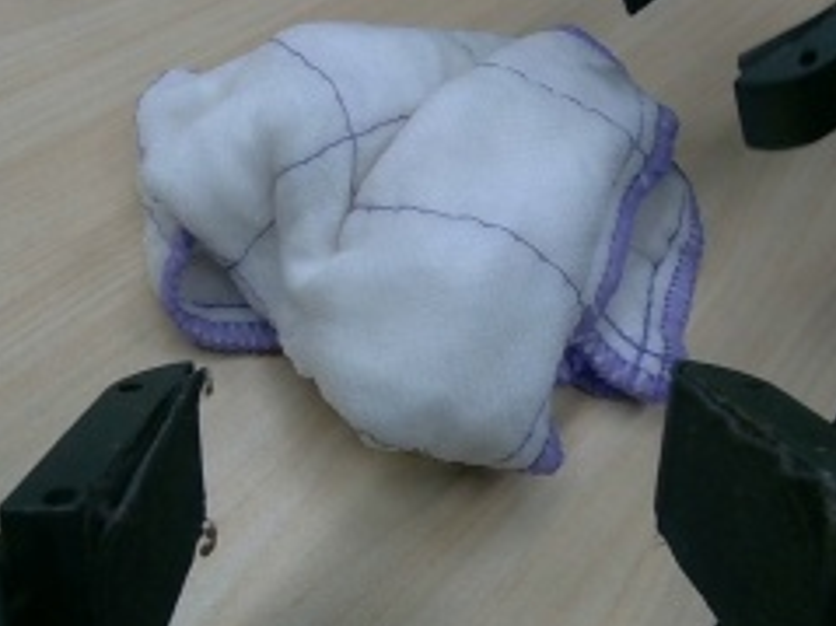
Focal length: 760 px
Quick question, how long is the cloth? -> Approximately 13.2 centimeters
